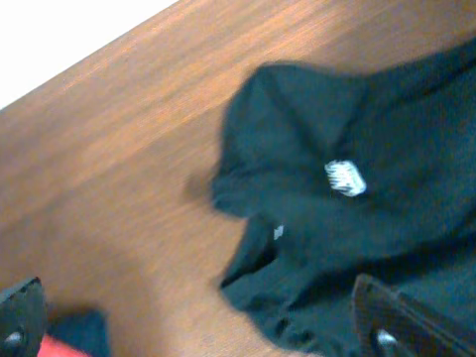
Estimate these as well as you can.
To tow the dark shirt fabric at 416,120 closer to the centre of the photo, which side of it should the rope be tied to, left or right?

left

When the white chest logo is dragged toward the photo's centre, which side of it leads, left or right?

left

